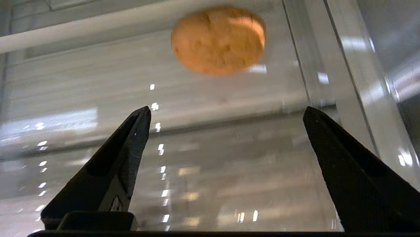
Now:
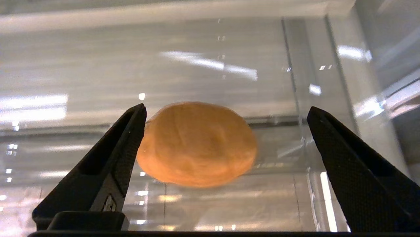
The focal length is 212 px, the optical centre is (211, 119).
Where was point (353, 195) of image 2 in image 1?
on the gripper
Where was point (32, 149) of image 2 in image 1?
[72, 161]
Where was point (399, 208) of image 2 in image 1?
on the gripper
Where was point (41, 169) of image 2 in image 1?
hidden
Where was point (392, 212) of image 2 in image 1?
on the gripper
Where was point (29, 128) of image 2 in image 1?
[66, 143]
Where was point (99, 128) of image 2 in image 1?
hidden
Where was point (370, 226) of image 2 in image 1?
on the gripper
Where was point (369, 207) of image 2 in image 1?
on the gripper
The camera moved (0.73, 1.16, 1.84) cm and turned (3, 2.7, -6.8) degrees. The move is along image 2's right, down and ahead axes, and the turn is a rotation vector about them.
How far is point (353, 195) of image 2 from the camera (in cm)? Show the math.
Same point in image 1: it moves with the camera, so can't triangulate
Depth: about 8.2 cm
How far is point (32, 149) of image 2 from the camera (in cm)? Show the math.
Same point in image 1: (72, 161)
Lens distortion: small
Corrected for the turn = (72, 161) rotated by (-3, -2.7, 6.8) degrees = (51, 156)
Parallax in x = 51 - 32 = 19 px
Pixels from centre = 51 - 211 = -160 px
Depth = (focal length * move right - pixels from centre * move ahead) / parallax = (212 * 0.73 - (-160) * 1.84) / 19 = (154.76 - (-294.4)) / 19 = 449.16 / 19 = 23.6 cm
